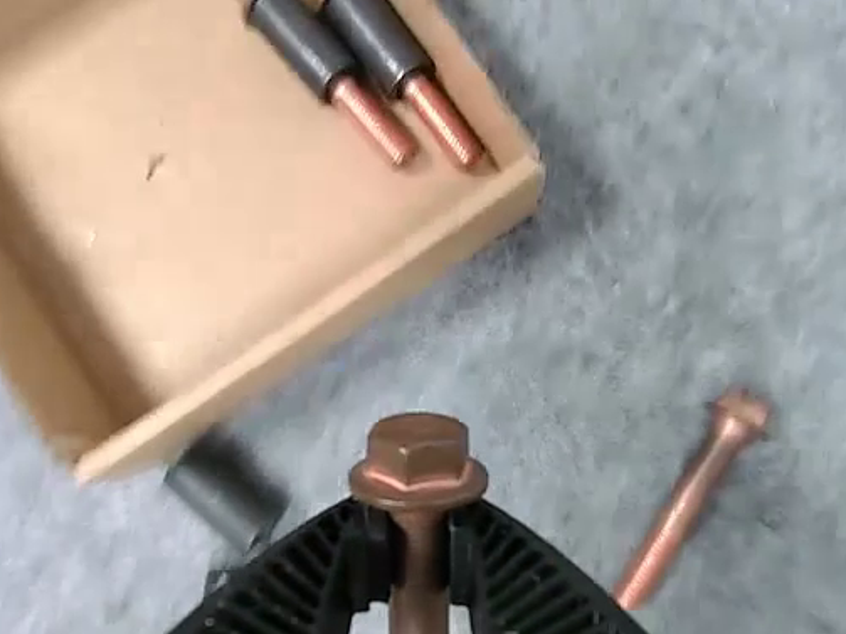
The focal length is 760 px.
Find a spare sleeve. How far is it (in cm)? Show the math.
Pixel: (222, 490)
Edges: (203, 518), (251, 469)
Apparent size = sqrt((251 - 203)^2 + (518 - 469)^2) = 69 px
Physical size: about 2.2 cm
Depth = focal length * physical size / apparent size = 760 * 2.2 / 69 = 24.2 cm
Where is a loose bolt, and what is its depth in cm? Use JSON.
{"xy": [688, 493], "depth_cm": 23.3}
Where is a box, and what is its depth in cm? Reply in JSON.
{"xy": [325, 311], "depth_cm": 21.4}
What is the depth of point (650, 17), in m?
0.243
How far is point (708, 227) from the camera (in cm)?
23.9
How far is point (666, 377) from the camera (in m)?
0.239
